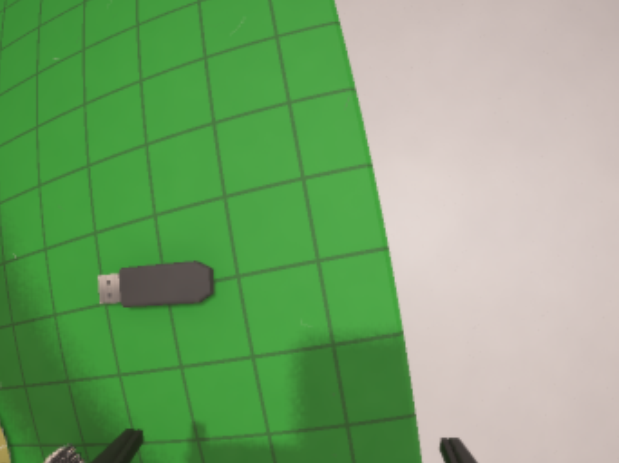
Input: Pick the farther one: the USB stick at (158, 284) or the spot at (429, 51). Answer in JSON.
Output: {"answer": "spot at (429, 51)"}
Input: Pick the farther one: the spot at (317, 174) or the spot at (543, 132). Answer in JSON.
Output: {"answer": "spot at (543, 132)"}
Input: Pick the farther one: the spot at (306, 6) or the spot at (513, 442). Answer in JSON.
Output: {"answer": "spot at (513, 442)"}
